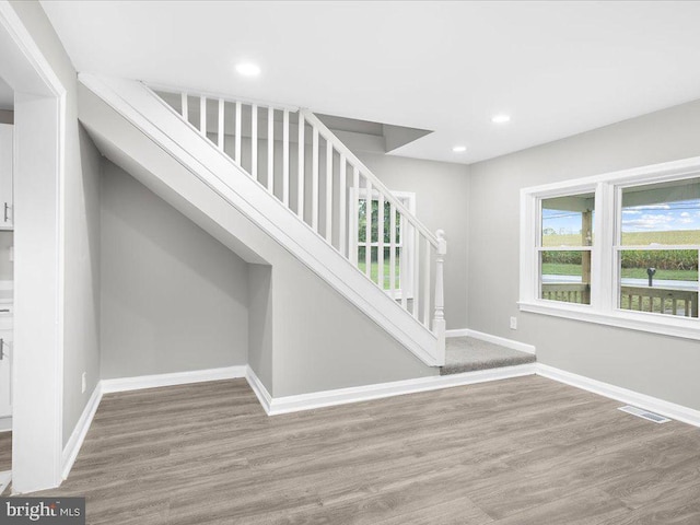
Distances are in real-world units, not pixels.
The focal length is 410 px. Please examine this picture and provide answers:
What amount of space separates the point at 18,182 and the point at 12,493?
1.54m

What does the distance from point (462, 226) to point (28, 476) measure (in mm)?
4592

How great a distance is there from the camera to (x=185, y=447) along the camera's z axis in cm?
261

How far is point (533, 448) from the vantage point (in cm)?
264

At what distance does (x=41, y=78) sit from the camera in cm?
192

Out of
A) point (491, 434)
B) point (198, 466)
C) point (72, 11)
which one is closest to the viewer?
point (72, 11)

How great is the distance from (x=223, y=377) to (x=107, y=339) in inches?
41.8

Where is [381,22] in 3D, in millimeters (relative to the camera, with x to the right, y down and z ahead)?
(159, -1225, 2117)

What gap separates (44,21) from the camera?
2.00 meters

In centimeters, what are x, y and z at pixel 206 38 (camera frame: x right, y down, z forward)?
(-79, -123, 229)

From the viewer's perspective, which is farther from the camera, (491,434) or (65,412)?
(491,434)

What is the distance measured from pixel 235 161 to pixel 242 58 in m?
0.79

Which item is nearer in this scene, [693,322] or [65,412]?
[65,412]

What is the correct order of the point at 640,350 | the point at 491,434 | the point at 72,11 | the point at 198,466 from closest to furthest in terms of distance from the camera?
the point at 72,11 < the point at 198,466 < the point at 491,434 < the point at 640,350

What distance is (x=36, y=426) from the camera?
209 centimetres

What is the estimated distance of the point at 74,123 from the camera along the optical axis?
2.52m

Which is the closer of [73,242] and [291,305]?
[73,242]

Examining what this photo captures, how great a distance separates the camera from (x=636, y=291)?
3584mm

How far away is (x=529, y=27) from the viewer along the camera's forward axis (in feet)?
7.06

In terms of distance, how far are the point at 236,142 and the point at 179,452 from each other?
2119mm

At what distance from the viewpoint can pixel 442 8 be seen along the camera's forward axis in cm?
199

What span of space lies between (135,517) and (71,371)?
3.26 ft

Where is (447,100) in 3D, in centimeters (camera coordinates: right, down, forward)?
(74, -123, 314)
